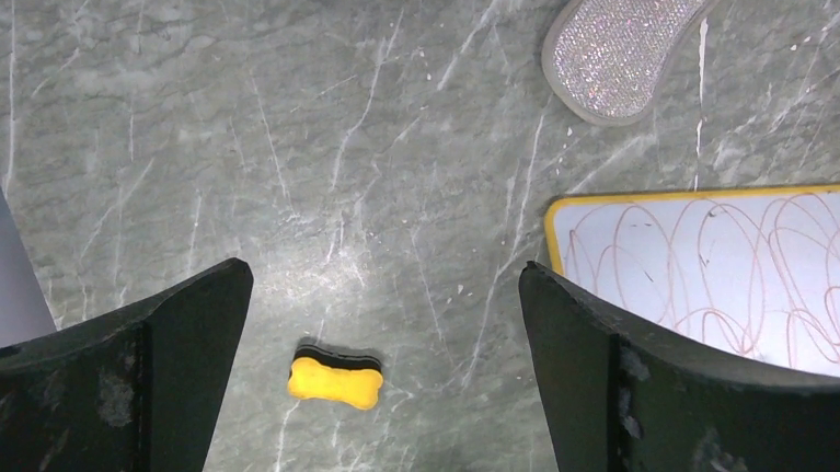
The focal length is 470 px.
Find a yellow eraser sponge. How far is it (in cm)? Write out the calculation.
Pixel: (330, 376)
Opposite edges: (291, 369), (381, 386)
Apparent size = sqrt((381 - 291)^2 + (386 - 369)^2) = 92 px
Real size ≈ 7.1 cm
Distance = focal length * real size / apparent size = 470 * 7.1 / 92 = 36.3 cm
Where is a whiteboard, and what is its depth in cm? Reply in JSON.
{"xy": [729, 264], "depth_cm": 38.6}
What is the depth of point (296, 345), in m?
0.379
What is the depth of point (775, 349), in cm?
41.5
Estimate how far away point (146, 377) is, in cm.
8.9
